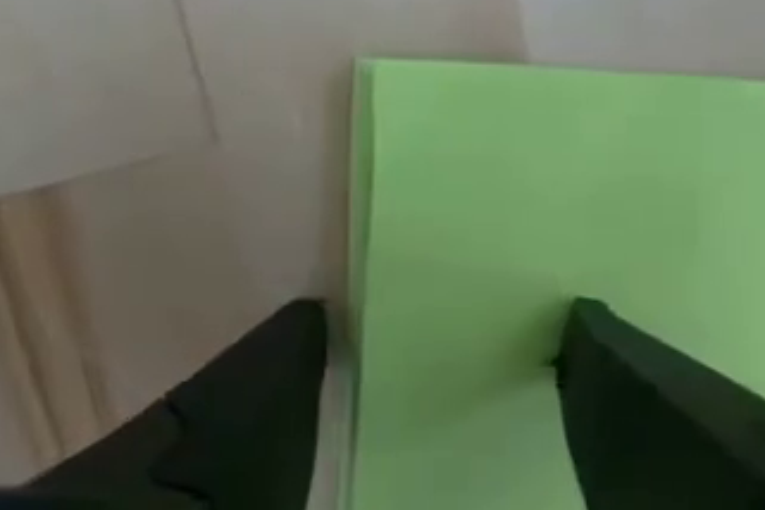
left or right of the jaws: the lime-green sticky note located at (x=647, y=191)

Right

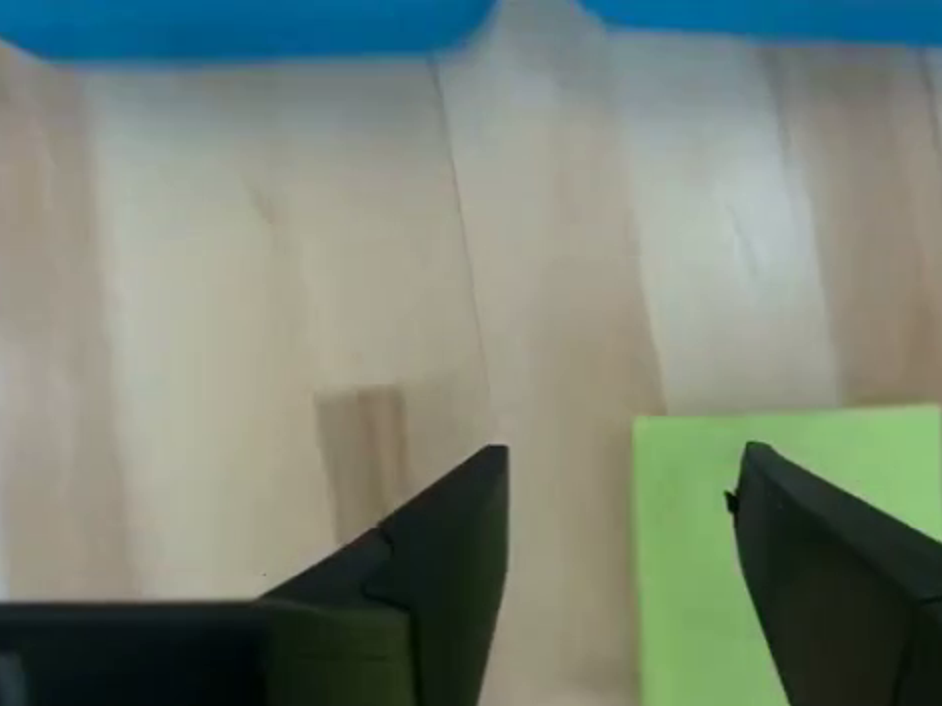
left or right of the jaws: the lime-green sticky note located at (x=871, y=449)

Right

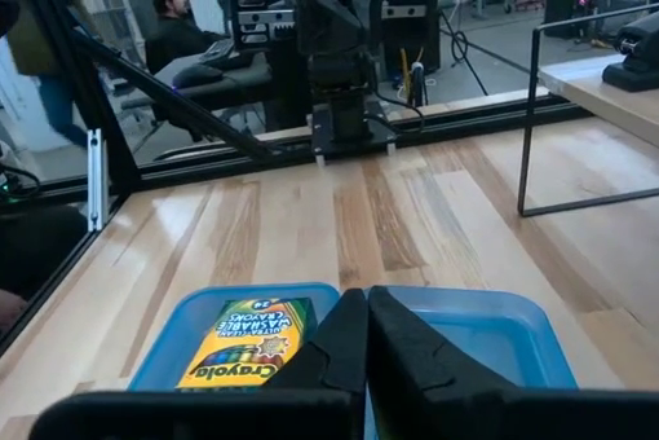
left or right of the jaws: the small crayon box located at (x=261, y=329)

Left

